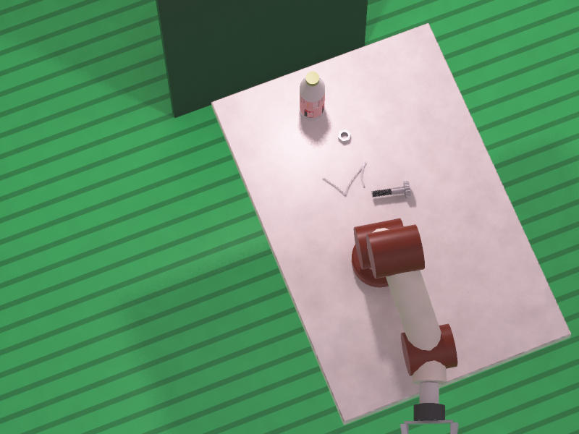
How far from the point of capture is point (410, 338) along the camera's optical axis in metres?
4.415

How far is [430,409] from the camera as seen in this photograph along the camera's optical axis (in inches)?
173.33

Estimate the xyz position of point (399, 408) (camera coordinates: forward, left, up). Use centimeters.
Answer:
(544.5, -28.5, -49.5)

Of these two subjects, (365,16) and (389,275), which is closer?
(389,275)

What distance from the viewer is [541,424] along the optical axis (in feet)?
17.809

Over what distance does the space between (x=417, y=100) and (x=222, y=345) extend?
1.048m

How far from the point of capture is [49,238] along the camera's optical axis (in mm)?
5606

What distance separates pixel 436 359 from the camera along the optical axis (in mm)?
4424

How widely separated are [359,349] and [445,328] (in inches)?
9.20

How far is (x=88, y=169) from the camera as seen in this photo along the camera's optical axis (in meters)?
5.671

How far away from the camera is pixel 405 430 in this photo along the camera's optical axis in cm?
442.9

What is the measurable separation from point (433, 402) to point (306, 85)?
758 millimetres

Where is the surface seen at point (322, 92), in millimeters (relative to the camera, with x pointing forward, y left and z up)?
(4651, -73, 275)

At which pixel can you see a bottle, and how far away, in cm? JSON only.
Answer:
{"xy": [312, 96], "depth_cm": 464.5}

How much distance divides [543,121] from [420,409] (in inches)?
59.83

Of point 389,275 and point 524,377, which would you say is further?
point 524,377

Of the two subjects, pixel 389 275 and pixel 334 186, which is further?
pixel 334 186

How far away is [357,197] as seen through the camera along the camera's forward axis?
4.705 meters
